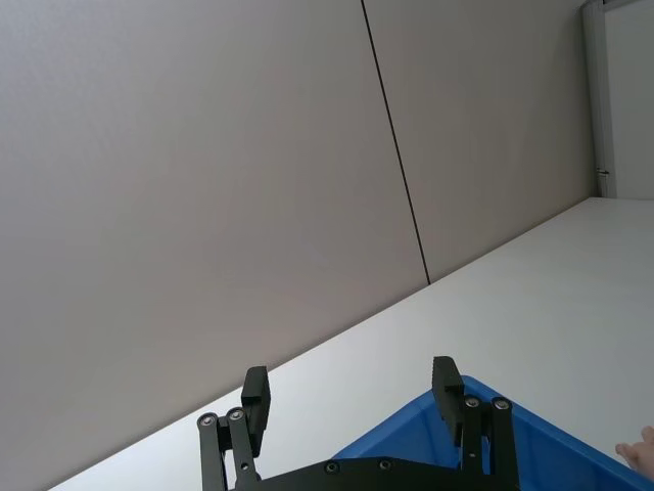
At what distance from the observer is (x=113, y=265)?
45.0 centimetres

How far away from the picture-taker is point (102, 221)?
0.440 m

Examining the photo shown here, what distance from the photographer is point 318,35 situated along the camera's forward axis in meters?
0.518

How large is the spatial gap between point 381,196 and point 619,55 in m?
0.487

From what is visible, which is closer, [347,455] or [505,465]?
[505,465]

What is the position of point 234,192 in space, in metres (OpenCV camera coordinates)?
(-0.117, -0.058, 0.500)

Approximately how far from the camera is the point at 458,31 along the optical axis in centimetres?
60.9

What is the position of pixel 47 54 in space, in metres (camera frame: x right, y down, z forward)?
(-0.281, -0.185, 0.399)

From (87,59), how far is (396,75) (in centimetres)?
38.8

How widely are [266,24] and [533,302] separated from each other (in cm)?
49.2

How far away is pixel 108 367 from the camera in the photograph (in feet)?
1.511

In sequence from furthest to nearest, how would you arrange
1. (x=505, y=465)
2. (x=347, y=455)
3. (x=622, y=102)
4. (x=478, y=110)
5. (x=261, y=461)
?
1. (x=622, y=102)
2. (x=478, y=110)
3. (x=261, y=461)
4. (x=347, y=455)
5. (x=505, y=465)

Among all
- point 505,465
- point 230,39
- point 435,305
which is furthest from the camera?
point 435,305

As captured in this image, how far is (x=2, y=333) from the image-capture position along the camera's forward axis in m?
0.408

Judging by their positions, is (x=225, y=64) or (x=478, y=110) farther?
(x=478, y=110)

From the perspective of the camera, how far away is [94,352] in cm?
45.1

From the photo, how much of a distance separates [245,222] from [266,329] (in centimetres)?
15.0

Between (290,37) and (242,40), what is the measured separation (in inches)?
2.46

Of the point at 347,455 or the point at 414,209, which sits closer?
the point at 347,455

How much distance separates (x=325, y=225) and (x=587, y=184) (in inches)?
22.95

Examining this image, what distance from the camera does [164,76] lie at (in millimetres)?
447

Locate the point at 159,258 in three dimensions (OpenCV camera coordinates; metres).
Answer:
(-0.198, 0.022, 0.471)

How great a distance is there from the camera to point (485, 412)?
0.499ft
